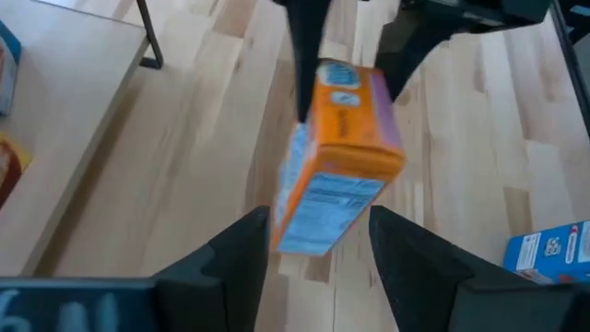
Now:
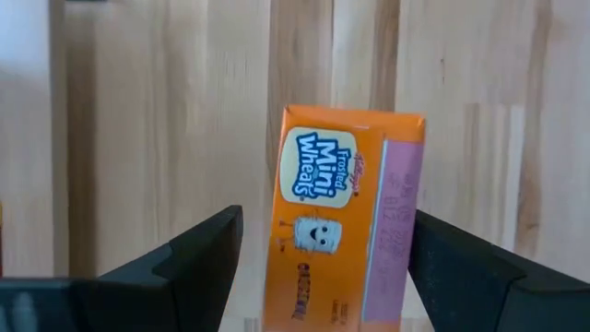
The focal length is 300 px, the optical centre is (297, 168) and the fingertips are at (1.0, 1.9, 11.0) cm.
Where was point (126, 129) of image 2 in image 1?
[143, 143]
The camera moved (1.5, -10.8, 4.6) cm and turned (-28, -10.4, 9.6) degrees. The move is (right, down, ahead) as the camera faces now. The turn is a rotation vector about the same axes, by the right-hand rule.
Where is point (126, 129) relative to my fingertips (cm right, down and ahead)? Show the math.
Match in image 1: (143, 143)
Lens distortion: small
Corrected for the turn = (143, 143) rotated by (28, 10.4, -9.6) degrees = (175, 11)
Disparity in y = 11 − 129 = -118 px
Pixels from centre = 11 − 168 = -157 px
Depth = (focal length × move down − pixels from centre × move ahead) / disparity = (300 × (-10.8) − (-157) × 4.6) / (-118) = (-3240 − (-722.2)) / (-118) = -2517.8 / (-118) = 21.3 cm
Right of the camera = (x − centre x) × depth / focal length = (126 − 297) × 21.3 / 300 = -12.1 cm
Down from the camera = (y − centre y) × depth / focal length = (129 − 168) × 21.3 / 300 = -2.8 cm
From the fingertips = (right, down, depth) − fingertips = (-12.1, -2.8, 21.3) − (1.0, 1.9, 11.0) = (-13.1, -4.7, 10.3) cm
Is that point where the fingertips would close? no
